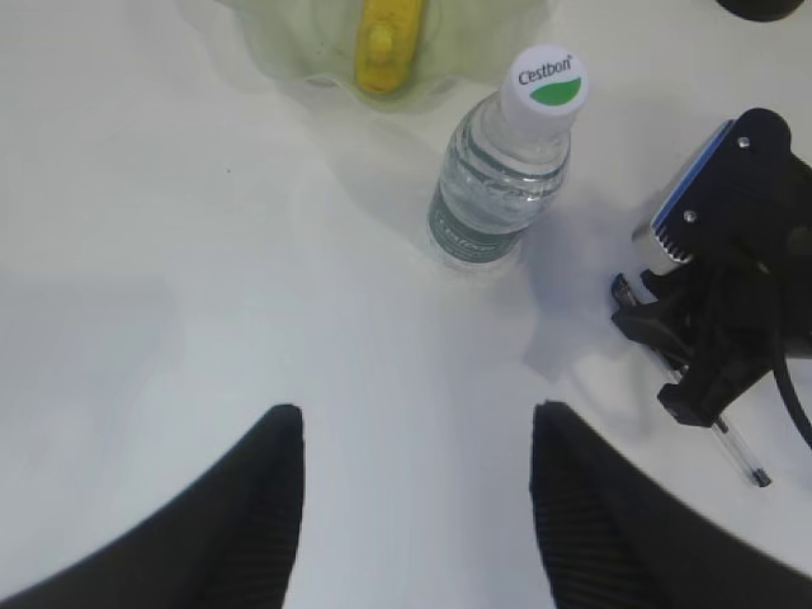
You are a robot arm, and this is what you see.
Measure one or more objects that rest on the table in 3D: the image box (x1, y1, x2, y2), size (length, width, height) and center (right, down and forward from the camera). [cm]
1. clear plastic water bottle: [429, 46, 589, 269], [4.8, 4.4, 17.4], [4.2, -5.5, 31.6] cm

